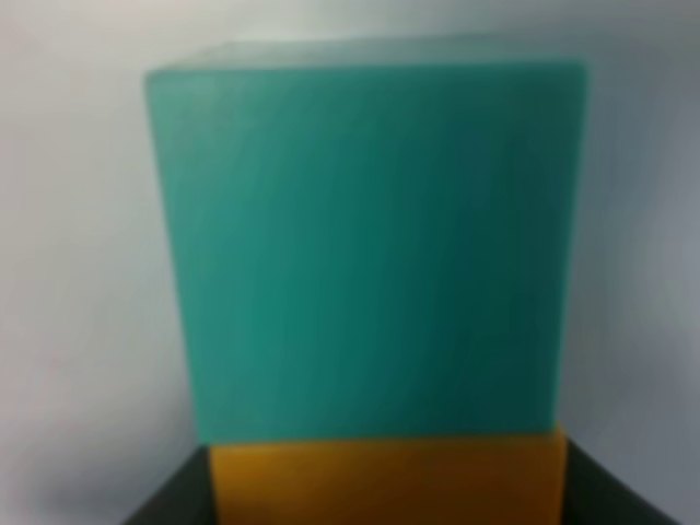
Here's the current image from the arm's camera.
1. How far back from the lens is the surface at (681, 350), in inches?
about 4.8 in
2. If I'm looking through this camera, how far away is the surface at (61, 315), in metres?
about 0.120 m
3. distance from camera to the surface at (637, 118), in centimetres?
about 11.1 cm
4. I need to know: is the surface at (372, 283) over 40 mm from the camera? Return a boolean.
true
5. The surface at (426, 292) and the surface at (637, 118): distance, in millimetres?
about 54 mm
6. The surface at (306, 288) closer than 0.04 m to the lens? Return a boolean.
false
